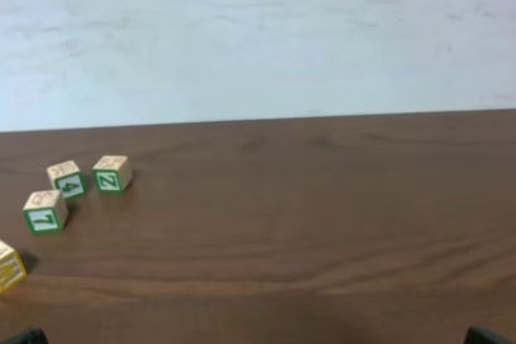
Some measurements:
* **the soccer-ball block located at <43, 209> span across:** 38 mm
